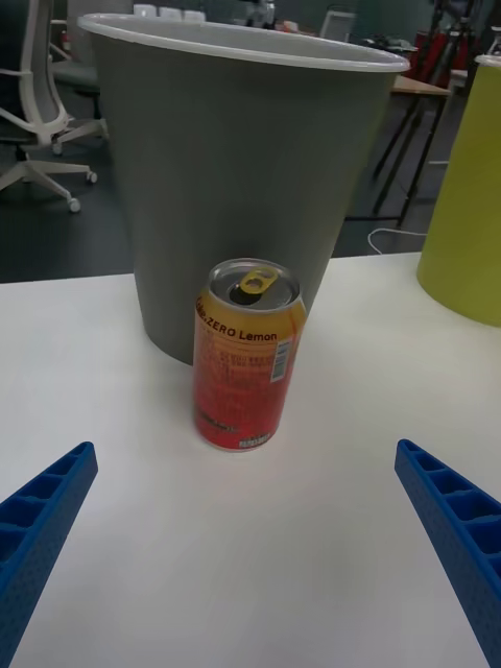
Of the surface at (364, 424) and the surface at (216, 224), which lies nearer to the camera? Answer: the surface at (216, 224)
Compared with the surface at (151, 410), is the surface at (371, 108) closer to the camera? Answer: yes
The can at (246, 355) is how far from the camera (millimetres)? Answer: 225 millimetres
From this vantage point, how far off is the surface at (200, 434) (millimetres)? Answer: 297 millimetres
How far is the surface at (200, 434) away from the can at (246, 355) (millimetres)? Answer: 100 millimetres
